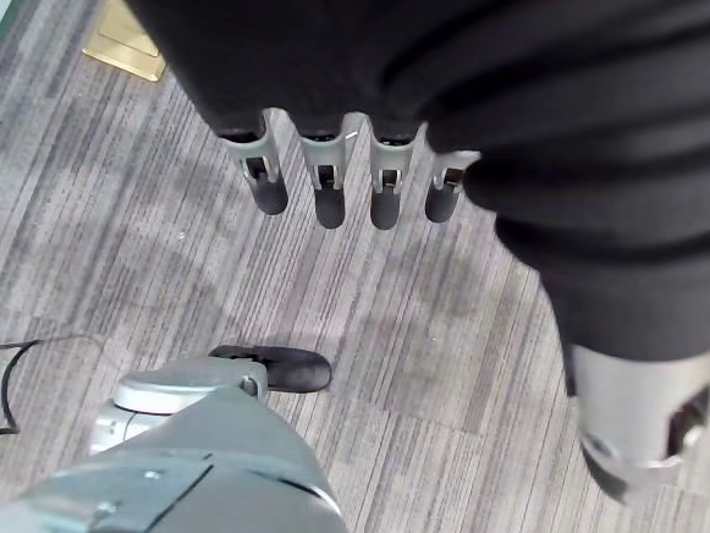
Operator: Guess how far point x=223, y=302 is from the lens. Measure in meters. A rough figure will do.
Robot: approximately 0.57 m
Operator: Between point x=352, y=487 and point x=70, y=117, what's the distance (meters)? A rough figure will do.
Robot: approximately 0.70 m
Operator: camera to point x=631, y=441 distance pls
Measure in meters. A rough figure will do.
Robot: approximately 0.07 m
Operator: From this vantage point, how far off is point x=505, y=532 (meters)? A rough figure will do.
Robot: approximately 0.58 m
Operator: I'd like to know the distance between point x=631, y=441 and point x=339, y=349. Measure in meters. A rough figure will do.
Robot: approximately 0.52 m
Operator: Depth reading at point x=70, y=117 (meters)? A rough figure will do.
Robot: approximately 0.60 m
